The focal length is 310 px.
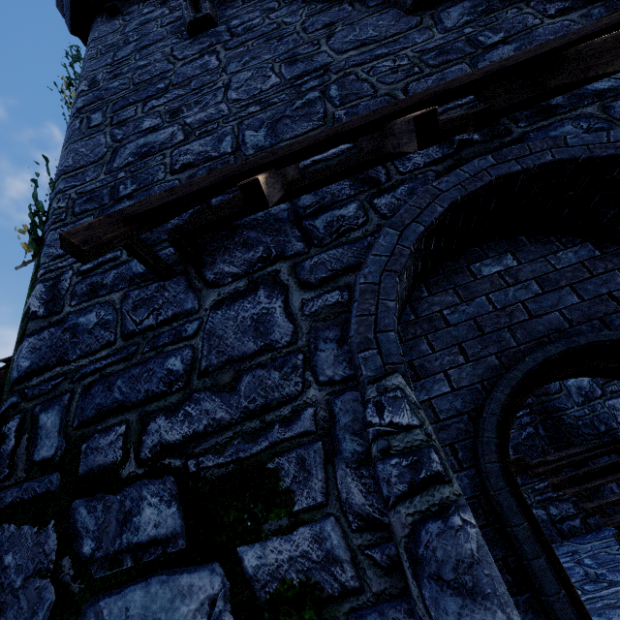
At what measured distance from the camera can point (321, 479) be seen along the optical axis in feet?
6.23

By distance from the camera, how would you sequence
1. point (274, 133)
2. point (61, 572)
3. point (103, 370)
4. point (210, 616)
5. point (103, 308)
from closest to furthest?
point (210, 616) < point (61, 572) < point (103, 370) < point (103, 308) < point (274, 133)

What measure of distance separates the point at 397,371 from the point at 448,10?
497 centimetres

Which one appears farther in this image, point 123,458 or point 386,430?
point 123,458

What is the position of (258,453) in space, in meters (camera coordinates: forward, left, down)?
(2.05, 0.34, 0.95)

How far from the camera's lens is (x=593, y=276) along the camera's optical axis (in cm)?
293

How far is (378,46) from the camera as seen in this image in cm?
406

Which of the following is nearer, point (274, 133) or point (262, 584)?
point (262, 584)

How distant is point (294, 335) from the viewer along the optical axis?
2.39 meters

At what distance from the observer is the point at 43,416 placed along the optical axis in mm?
2574

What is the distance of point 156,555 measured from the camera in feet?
6.26

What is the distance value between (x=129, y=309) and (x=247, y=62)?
4.22 m

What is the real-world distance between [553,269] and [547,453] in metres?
7.63

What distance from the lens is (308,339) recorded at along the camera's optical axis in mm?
2348

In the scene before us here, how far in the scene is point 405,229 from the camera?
2.51 m

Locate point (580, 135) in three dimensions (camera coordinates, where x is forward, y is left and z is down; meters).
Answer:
(2.54, -2.22, -1.43)

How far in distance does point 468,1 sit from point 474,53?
1281mm

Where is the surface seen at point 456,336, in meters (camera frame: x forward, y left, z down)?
(2.92, -1.38, 0.25)

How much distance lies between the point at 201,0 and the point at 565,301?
26.0ft

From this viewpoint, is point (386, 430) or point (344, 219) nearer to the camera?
point (386, 430)

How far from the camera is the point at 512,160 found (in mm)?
2582

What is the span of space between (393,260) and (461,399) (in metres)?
1.35

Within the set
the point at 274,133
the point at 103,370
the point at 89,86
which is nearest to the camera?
the point at 103,370
